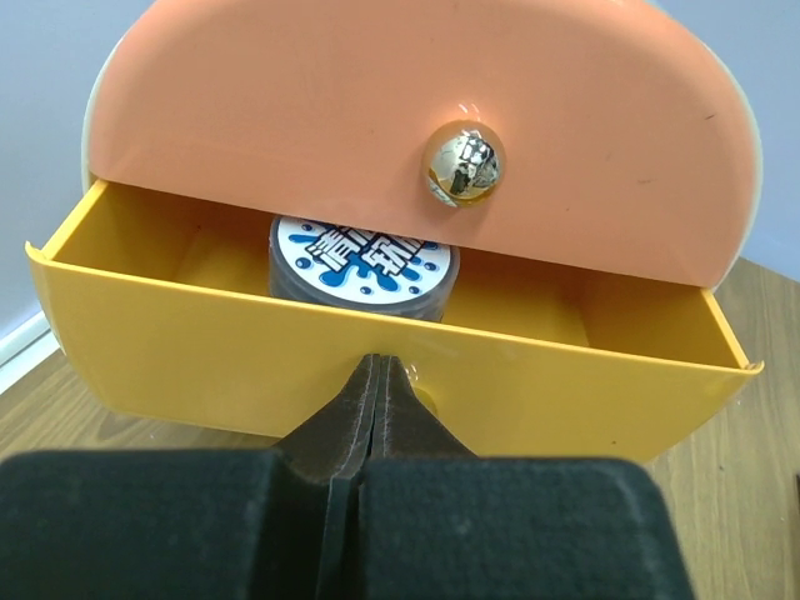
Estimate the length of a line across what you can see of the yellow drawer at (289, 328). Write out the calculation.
Physical size: about 20.8 cm
Endpoints: (35, 283), (722, 406)
Size in pixels = sqrt((722 - 35)^2 + (406 - 283)^2) = 698 px
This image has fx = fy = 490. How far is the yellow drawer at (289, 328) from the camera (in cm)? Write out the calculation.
Depth = focal length * physical size / size in pixels = 490 * 20.8 / 698 = 14.6 cm
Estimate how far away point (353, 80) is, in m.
0.12
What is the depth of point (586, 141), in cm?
13.3
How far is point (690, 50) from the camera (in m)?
0.12
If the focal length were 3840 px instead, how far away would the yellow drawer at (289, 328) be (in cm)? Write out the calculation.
Depth = focal length * physical size / size in pixels = 3840 * 20.8 / 698 = 114.4 cm
